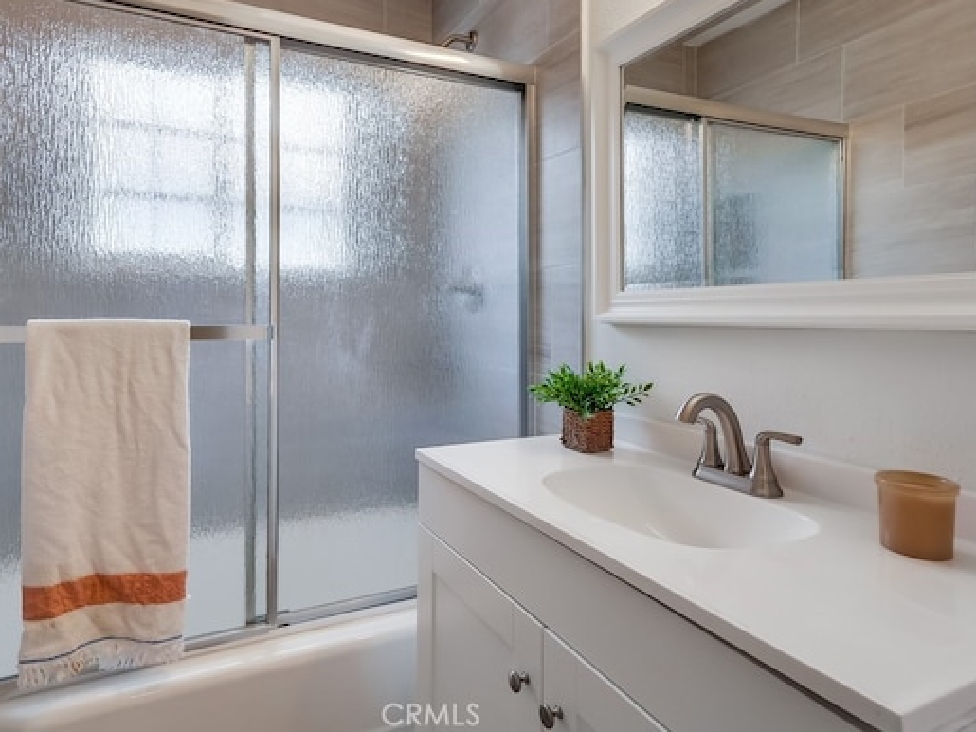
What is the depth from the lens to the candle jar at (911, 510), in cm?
62.9
